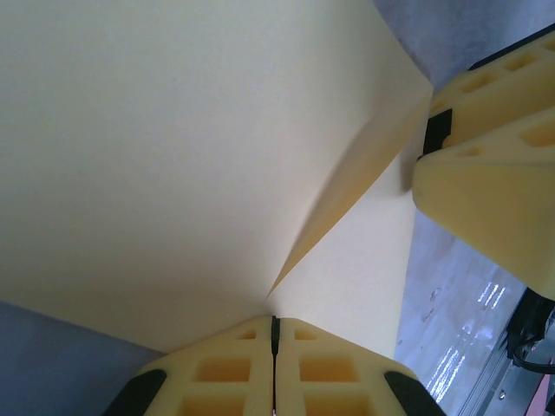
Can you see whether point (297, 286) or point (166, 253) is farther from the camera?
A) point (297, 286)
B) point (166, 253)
A)
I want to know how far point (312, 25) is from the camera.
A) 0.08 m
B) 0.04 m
A)
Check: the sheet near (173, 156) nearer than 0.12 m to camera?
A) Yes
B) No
A)
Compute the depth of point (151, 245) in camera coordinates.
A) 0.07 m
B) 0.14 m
A)
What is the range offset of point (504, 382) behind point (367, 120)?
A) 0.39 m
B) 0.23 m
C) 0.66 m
B)
